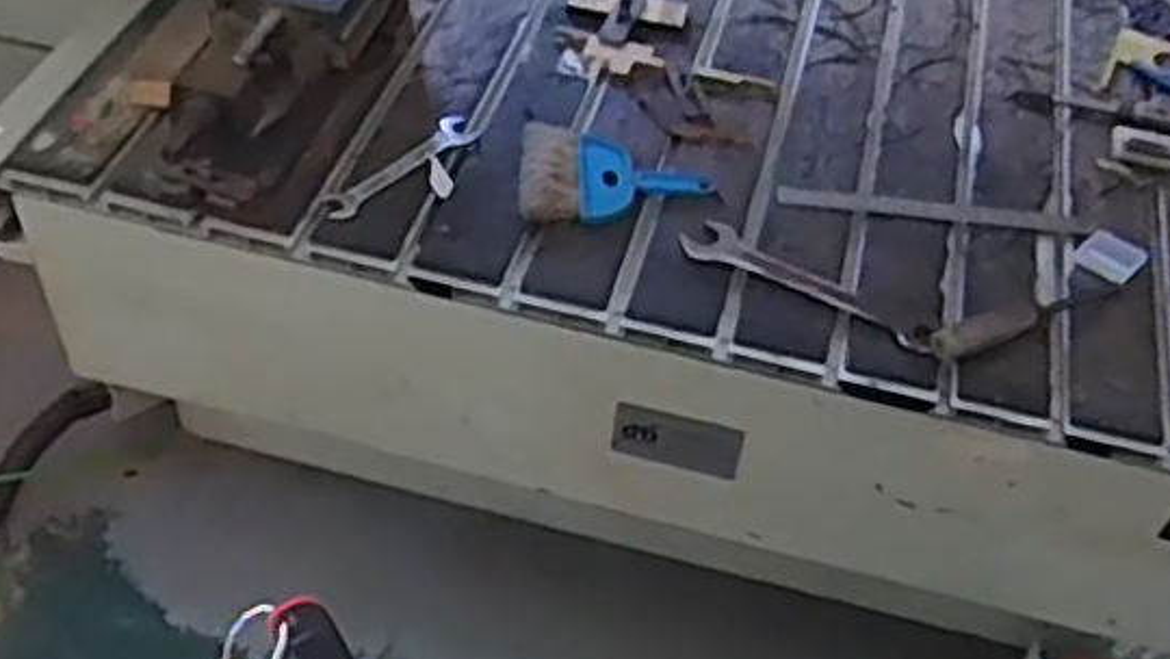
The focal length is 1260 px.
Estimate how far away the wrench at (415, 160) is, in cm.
124.4
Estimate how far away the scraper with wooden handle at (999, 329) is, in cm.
119.5
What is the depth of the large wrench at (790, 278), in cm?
117.0
